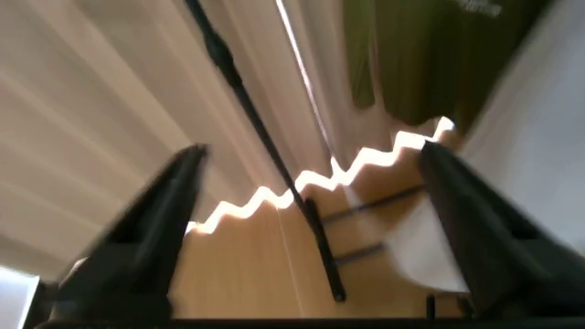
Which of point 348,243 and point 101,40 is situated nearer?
point 101,40

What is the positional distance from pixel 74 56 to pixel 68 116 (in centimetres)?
19.1

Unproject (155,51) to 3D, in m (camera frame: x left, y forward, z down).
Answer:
(0.308, 0.673, -0.257)

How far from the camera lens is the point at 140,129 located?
851mm

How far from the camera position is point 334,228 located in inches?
44.81

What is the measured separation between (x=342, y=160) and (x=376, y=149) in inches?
5.31

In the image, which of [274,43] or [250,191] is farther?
[250,191]

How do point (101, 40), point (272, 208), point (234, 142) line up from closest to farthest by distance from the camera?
point (101, 40)
point (234, 142)
point (272, 208)

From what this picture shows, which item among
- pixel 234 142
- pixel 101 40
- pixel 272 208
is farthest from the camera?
pixel 272 208

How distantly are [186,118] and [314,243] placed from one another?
0.658 m

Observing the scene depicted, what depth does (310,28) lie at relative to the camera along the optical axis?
0.710 metres

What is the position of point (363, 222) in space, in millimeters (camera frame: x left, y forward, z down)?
(-274, 1117, 221)

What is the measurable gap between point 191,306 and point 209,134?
2.337 feet

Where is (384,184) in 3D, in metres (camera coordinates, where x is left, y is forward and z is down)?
(-0.371, 1.175, 0.080)

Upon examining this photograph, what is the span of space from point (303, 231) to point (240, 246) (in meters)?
0.275

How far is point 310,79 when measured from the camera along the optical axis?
82.4cm

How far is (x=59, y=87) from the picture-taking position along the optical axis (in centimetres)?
70.4

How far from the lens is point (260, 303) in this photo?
108.9 cm

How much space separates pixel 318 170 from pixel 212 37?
2.525 ft

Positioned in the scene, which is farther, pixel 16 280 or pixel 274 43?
pixel 16 280

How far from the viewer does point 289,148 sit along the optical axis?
102.9 centimetres

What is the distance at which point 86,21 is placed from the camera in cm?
60.9

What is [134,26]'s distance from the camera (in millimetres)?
625
